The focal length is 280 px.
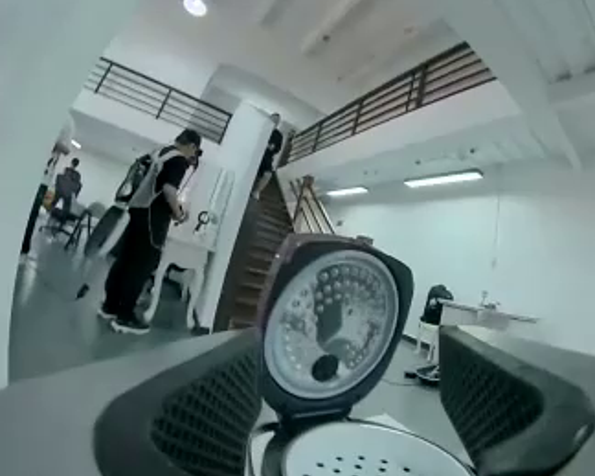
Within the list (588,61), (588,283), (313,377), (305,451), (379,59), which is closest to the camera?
(305,451)

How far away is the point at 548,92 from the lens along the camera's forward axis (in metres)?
1.372

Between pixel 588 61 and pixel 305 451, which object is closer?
pixel 305 451

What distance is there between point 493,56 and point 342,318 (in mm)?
1891

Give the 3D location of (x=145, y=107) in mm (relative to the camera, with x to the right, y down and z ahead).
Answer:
(-3570, -2834, 5681)

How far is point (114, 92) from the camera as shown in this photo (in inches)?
205.90

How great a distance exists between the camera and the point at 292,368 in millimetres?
376

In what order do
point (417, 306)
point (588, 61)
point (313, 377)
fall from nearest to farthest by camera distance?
point (313, 377)
point (588, 61)
point (417, 306)

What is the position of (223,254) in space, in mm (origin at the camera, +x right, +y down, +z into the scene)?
(-668, 153, 2518)

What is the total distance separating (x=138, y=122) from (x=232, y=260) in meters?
4.980

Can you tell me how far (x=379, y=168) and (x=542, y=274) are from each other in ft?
9.457

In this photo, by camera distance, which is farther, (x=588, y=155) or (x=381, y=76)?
(x=381, y=76)

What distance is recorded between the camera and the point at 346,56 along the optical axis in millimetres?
6306

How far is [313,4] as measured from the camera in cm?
510.8

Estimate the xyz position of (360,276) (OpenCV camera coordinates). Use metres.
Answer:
(0.091, 0.058, 0.397)

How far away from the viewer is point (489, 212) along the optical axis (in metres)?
2.953

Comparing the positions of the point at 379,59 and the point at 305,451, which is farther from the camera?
the point at 379,59

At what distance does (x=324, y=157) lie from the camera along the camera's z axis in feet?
15.228

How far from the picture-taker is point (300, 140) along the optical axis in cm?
649.1

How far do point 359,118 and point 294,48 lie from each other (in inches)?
168.28

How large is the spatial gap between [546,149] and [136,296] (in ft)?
14.026

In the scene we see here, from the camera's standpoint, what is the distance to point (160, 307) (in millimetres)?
2815

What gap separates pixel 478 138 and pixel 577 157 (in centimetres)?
107.9
